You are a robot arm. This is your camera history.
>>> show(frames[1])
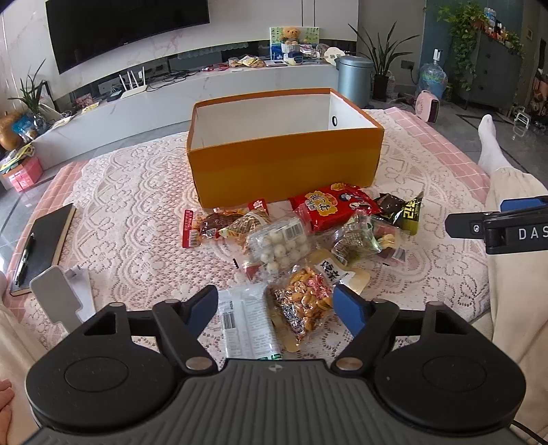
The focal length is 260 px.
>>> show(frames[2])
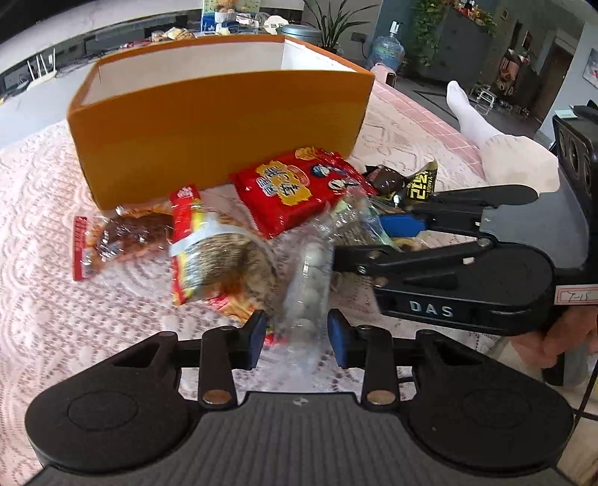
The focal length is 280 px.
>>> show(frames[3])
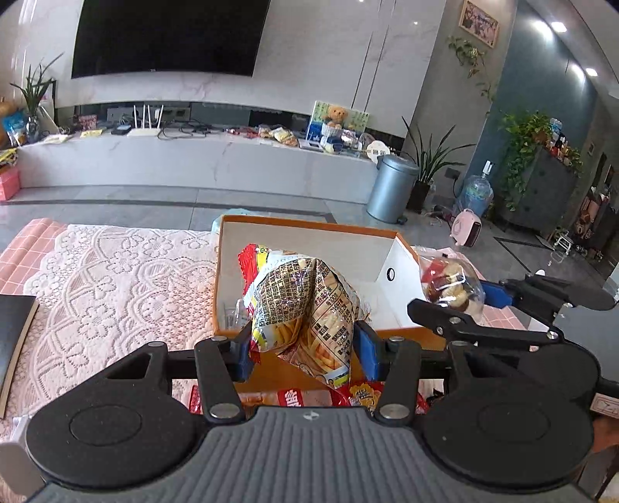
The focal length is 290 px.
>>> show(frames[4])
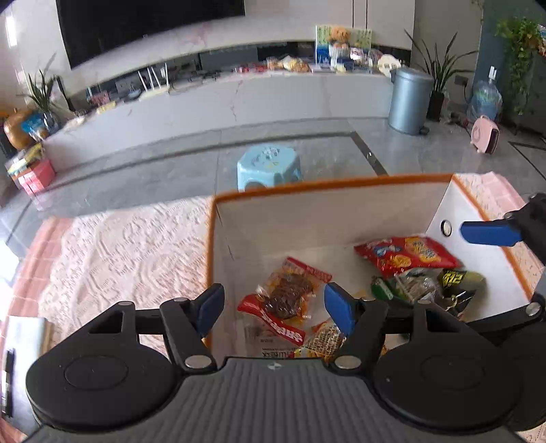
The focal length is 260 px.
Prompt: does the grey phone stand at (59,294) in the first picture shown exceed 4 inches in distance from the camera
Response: Yes

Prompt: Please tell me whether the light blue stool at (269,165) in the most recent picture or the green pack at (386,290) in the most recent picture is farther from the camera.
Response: The light blue stool is deeper.

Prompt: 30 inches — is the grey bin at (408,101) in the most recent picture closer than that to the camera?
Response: No

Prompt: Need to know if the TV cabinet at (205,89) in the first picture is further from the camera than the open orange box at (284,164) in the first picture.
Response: Yes

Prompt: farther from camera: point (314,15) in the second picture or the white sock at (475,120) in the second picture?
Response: Point (314,15) in the second picture, I'd say.

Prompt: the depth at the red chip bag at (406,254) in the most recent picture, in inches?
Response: I'd estimate 10.7 inches.

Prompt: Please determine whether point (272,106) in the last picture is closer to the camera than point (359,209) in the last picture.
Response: No

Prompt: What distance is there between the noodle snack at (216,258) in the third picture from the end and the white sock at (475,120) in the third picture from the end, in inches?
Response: They're about 25.7 inches apart.

